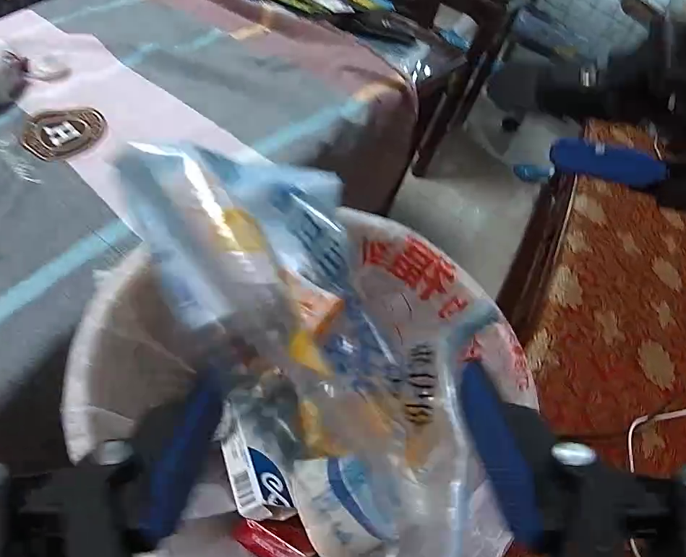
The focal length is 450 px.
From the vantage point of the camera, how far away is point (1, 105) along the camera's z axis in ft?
1.043

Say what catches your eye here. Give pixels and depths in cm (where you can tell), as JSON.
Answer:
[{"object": "blurred clear plastic bag", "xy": [251, 253]}, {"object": "bin", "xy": [97, 369], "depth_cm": 21.4}]

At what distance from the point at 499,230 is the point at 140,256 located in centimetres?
107.1

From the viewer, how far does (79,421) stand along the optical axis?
0.186 metres

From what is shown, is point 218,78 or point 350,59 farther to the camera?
point 350,59

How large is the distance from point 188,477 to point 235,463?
0.883ft

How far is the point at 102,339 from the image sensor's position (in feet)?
0.725

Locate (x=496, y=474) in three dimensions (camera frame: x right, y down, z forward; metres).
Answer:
(0.034, 0.044, 0.088)

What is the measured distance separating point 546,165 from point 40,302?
65.07 inches

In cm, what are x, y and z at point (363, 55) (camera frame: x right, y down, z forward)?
(2.7, -27.9, 50.7)

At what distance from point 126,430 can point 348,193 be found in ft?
1.130

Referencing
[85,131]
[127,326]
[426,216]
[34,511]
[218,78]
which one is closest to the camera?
[34,511]

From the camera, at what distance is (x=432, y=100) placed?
0.772m

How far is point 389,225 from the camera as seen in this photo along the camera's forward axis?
0.329m

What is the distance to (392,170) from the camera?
575 millimetres

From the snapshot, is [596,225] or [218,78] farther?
[596,225]

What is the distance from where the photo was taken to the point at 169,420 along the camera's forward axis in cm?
9.1

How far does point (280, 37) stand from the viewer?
20.34 inches
